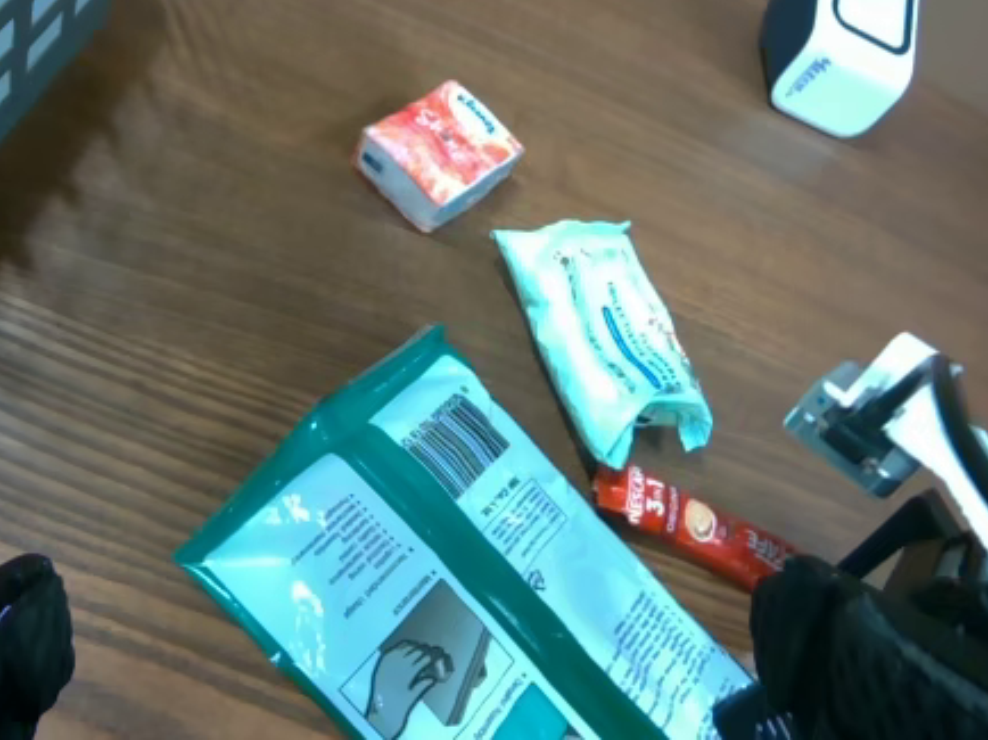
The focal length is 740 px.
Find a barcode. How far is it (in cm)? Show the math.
Pixel: (454, 442)
Opposite edges: (430, 417), (481, 470)
Size in pixels = √((481 - 430)² + (470 - 417)²) = 74 px
Actual size ≈ 2.9 cm
Depth = focal length × actual size / size in pixels = 740 × 2.9 / 74 = 29.0 cm
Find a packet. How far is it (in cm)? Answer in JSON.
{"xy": [424, 577], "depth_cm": 27.1}
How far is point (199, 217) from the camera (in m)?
0.321
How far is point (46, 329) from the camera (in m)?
0.274
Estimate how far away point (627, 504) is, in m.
0.315
